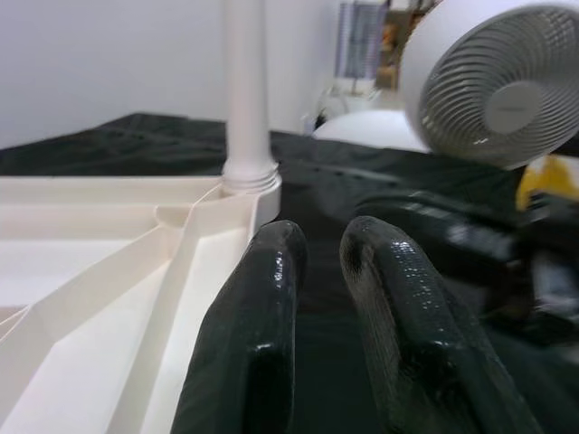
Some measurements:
is the spot at (123, 326) behind the slatted grille @ (492, 76) depth-wise
Answer yes or no. no
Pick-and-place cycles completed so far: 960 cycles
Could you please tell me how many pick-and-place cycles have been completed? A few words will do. 960 cycles
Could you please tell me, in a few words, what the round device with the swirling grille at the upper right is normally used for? Blowing air to cool
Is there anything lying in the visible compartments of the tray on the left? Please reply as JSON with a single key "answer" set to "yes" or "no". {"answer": "no"}
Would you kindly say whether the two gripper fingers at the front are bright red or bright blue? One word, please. Black
